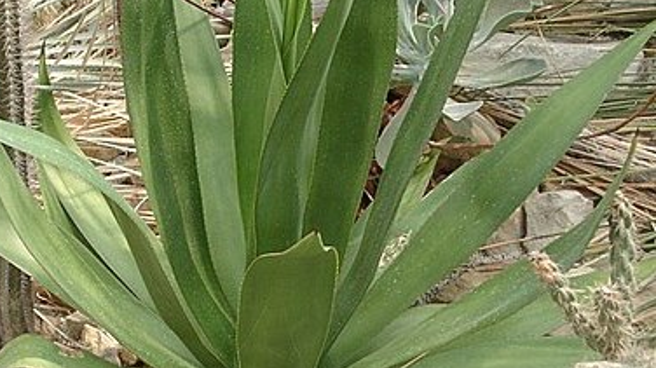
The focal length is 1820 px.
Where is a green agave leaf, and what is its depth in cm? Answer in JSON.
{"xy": [168, 122], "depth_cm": 242.7}
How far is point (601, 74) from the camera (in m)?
2.40
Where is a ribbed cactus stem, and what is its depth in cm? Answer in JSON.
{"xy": [623, 245], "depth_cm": 193.4}
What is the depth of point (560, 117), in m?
2.41
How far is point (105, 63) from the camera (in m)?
3.67
